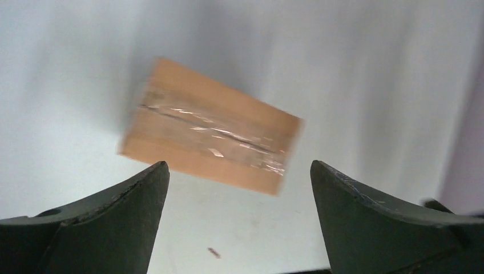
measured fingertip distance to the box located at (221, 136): 10.9 centimeters
